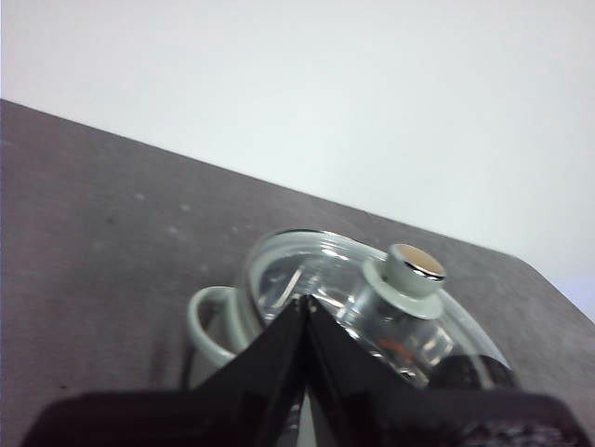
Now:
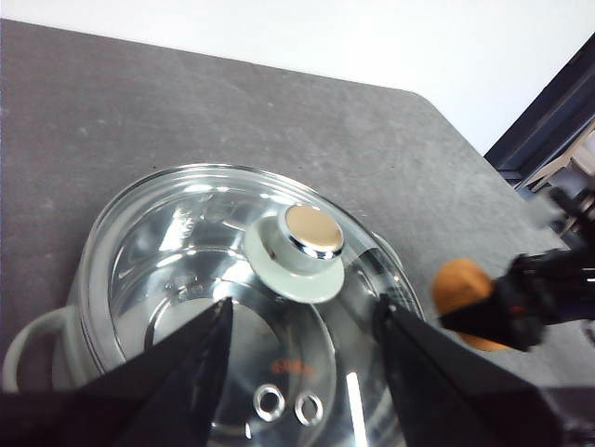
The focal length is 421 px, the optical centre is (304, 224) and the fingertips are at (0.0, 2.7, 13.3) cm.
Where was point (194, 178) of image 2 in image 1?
[321, 243]
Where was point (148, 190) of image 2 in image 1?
[289, 241]
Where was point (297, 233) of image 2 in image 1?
[408, 259]
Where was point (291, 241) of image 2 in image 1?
[403, 263]
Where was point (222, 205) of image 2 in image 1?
[339, 270]
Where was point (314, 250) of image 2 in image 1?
[421, 271]
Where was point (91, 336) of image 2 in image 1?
[255, 302]
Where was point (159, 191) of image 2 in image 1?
[296, 244]
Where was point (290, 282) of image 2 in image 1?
[399, 299]
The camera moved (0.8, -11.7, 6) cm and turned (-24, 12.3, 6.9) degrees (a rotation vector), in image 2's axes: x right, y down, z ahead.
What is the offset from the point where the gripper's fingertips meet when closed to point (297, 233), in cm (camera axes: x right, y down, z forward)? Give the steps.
In image 1: (408, 259)
Lens distortion: small
Corrected for the turn = (408, 259) rotated by (24, -12.3, -6.9) degrees = (310, 70)
Parallax in y = 70 - 233 = -163 px
Pixels from centre = 70 - 224 = -154 px
Depth = (focal length × move down - pixels from centre × move ahead) / parallax = (421 × (-11.7) - (-154) × 6) / (-163) = (-4925.7 - (-924)) / (-163) = -4001.7 / (-163) = 24.6 cm
Right of the camera = (x - centre x) × depth / focal length = (297 - 304) × 24.6 / 421 = -0.4 cm
Down from the camera = (y - centre y) × depth / focal length = (233 - 224) × 24.6 / 421 = 0.5 cm
Offset = (right, down, depth) - fingertips = (-0.4, 0.5, 24.6) - (0.0, 2.7, 13.3) = (-0.4, -2.2, 11.3) cm
Between the fingers? no
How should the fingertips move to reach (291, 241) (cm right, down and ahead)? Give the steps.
In image 1: (403, 263)
Lens distortion: small
Corrected for the turn = (403, 263) rotated by (24, -12.3, -6.9) degrees = (306, 75)
Parallax in y = 75 - 241 = -166 px
Pixels from centre = 75 - 224 = -149 px
Depth = (focal length × move down - pixels from centre × move ahead) / parallax = (421 × (-11.7) - (-149) × 6) / (-166) = (-4925.7 - (-894)) / (-166) = -4031.7 / (-166) = 24.3 cm
Right of the camera = (x - centre x) × depth / focal length = (291 - 304) × 24.3 / 421 = -0.8 cm
Down from the camera = (y - centre y) × depth / focal length = (241 - 224) × 24.3 / 421 = 1.0 cm
Offset = (right, down, depth) - fingertips = (-0.8, 1.0, 24.3) - (0.0, 2.7, 13.3) = (-0.8, -1.7, 11.0) cm
Between the fingers? no
